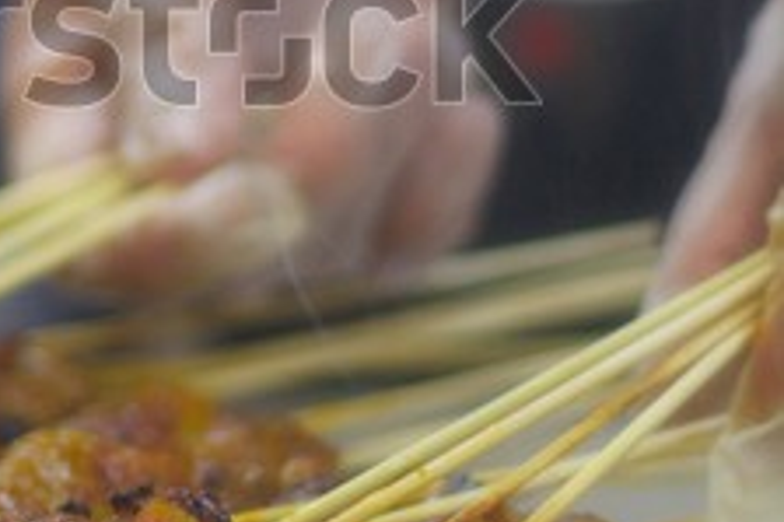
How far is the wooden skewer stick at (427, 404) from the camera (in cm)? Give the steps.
Opposite edges: (314, 419), (573, 354)
Real size ≈ 5.5 cm
Size in the image = √((573 − 314)² + (419 − 354)²) = 267 px
Focal length ≈ 7330 px
Distance from the camera = focal length × real size / size in the image = 7330 × 5.5 / 267 = 151.0 cm
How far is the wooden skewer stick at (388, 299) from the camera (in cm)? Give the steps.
Opposite edges: (57, 342), (657, 241)
Real size ≈ 13.5 cm
Size in the image = √((657 − 57)² + (342 − 241)²) = 608 px
Distance from the camera = focal length × real size / size in the image = 7330 × 13.5 / 608 = 162.8 cm
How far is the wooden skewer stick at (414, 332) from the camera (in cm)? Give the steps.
Opposite edges: (196, 386), (642, 284)
Real size ≈ 9.9 cm
Size in the image = √((642 − 196)² + (386 − 284)²) = 458 px
Distance from the camera = focal length × real size / size in the image = 7330 × 9.9 / 458 = 158.4 cm
